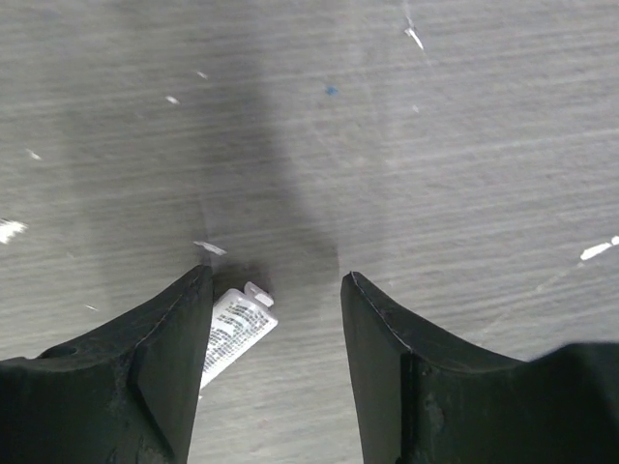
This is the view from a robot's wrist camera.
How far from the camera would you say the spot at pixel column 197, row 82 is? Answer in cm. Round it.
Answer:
12 cm, roughly.
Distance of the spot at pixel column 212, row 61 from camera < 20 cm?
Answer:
yes
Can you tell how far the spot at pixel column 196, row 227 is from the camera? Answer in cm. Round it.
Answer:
It's roughly 14 cm from the lens.
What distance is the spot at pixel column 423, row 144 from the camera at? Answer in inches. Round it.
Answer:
Estimated at 6 in.
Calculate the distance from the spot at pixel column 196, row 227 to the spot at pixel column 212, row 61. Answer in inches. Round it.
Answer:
Just about 2 in.
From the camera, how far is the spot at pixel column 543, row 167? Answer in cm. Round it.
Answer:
About 16 cm.
